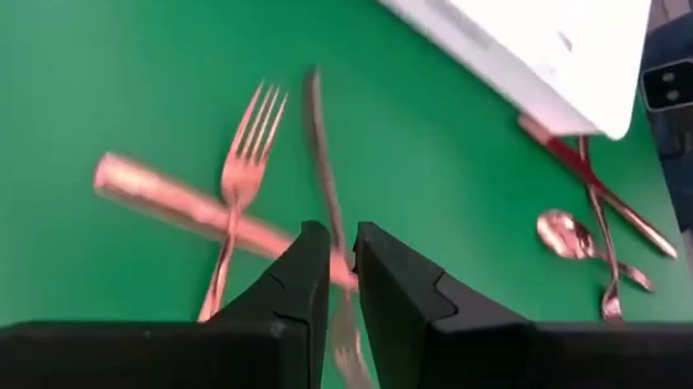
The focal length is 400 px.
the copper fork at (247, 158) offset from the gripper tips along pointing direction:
10.5 centimetres.
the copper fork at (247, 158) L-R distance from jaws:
4.5 centimetres left.
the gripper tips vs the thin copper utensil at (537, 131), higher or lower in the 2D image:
Lower.
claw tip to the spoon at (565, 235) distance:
27.6 centimetres.
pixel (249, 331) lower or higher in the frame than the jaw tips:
Lower.
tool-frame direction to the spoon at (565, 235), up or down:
Down.
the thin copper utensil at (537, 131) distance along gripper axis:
21.1 centimetres.
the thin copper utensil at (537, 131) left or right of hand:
Right.
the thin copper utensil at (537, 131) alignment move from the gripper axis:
16.8 centimetres right / 2.3 centimetres down.
